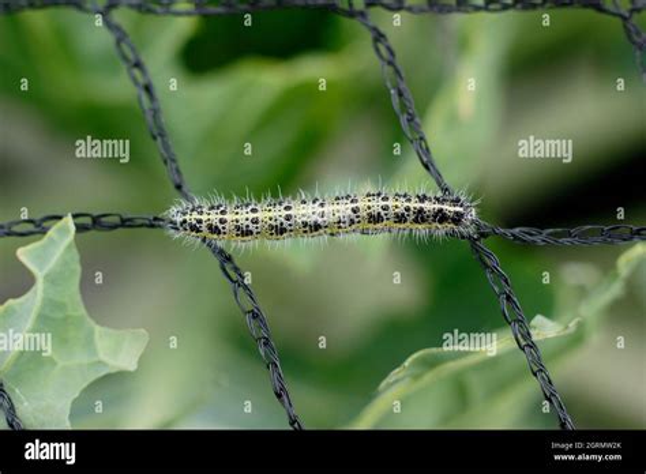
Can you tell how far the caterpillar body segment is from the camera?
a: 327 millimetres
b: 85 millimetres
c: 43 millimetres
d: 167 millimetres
d
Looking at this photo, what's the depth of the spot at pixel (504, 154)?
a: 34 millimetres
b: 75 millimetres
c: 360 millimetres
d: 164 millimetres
d
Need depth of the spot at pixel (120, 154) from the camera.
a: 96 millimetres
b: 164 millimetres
b
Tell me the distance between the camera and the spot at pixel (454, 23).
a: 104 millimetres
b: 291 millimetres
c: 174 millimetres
c
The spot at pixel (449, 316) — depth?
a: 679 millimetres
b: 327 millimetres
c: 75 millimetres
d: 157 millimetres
d
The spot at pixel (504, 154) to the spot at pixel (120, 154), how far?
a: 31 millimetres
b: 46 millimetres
b
